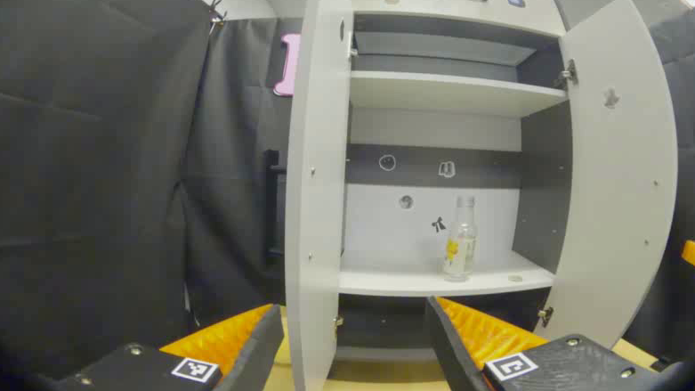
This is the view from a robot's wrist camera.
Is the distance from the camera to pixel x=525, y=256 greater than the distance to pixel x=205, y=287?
No.
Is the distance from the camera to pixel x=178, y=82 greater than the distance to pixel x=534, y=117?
Yes.
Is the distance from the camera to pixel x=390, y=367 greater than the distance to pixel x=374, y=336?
No.
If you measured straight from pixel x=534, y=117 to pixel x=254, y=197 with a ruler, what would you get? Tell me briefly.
approx 102.8 cm
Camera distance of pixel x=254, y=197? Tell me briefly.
It's about 110.0 cm away.
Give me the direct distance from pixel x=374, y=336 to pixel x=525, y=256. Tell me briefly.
About 46.6 cm, straight-line.
